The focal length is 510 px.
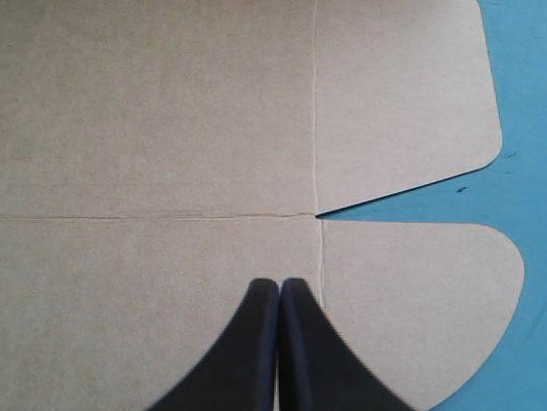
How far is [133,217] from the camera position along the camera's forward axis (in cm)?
26.7

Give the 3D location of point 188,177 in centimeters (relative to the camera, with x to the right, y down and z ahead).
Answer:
(-4.6, -1.5, 27.3)

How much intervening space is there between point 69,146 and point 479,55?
240 mm

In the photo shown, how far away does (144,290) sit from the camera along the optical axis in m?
0.251

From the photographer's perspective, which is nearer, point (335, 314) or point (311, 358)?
point (311, 358)

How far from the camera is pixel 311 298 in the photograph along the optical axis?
0.108m

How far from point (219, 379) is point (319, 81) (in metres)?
0.236

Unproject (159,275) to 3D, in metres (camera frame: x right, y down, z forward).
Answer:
(-0.056, 0.035, 0.254)

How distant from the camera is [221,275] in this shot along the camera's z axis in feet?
0.823

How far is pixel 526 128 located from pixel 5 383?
0.286 m

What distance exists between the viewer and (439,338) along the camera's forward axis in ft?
0.758

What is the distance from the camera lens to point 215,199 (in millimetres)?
267

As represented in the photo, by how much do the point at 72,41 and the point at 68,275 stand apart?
6.05 inches

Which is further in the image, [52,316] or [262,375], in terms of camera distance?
[52,316]

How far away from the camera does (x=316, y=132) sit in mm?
277

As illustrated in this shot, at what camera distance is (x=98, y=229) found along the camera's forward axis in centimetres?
26.6

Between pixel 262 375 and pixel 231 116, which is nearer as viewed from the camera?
pixel 262 375

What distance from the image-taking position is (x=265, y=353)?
8.6 cm

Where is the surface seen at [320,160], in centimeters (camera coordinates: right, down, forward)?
(2.5, -2.4, 26.9)

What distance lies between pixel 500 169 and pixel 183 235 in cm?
16.5
